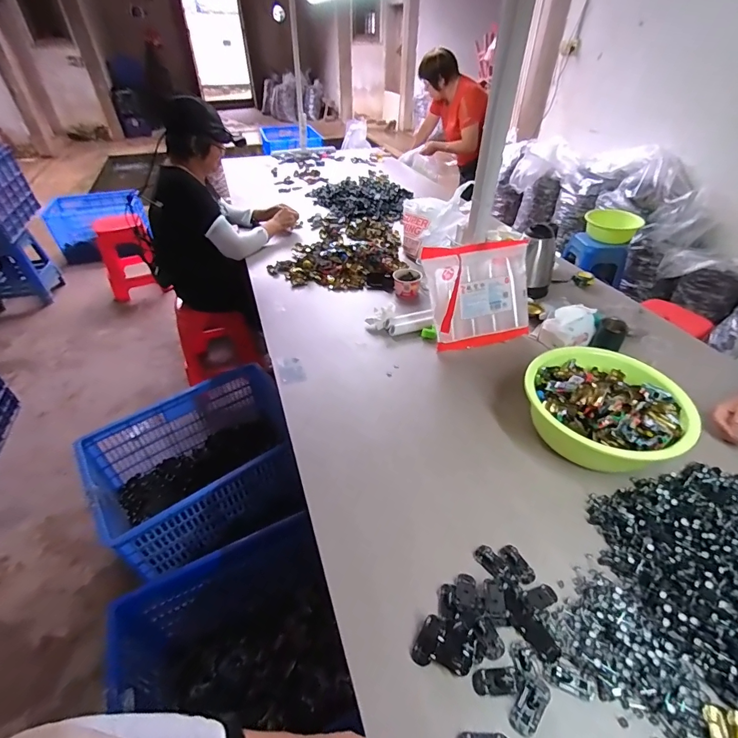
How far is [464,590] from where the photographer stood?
2.079ft

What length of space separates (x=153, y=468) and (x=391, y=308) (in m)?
1.09

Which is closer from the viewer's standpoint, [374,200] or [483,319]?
[483,319]

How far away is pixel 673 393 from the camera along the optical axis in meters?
0.83

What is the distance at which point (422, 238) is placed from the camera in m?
1.49

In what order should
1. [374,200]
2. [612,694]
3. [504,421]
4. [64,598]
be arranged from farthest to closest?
[374,200] → [64,598] → [504,421] → [612,694]

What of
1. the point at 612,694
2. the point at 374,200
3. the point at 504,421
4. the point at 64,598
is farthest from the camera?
the point at 374,200

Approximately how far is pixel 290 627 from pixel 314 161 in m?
2.54

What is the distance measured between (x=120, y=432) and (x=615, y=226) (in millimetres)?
2802

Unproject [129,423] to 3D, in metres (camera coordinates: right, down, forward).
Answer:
(-0.808, 0.184, 1.319)

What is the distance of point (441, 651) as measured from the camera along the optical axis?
56.5cm

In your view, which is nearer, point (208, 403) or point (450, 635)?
point (450, 635)

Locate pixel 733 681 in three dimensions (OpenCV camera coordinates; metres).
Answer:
(0.512, 0.440, 0.550)

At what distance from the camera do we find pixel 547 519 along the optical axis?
28.97 inches

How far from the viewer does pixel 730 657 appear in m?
0.56

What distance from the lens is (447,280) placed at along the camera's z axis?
1068 millimetres

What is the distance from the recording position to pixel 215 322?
208.4 centimetres

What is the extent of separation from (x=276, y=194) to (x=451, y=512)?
6.273 feet

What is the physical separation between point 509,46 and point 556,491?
905 millimetres

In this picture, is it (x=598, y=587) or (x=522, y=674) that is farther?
(x=598, y=587)

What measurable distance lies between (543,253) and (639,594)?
0.99 metres

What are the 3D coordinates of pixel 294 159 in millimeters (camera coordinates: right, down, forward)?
(-493, -1390, 2599)

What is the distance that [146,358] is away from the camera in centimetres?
209.4
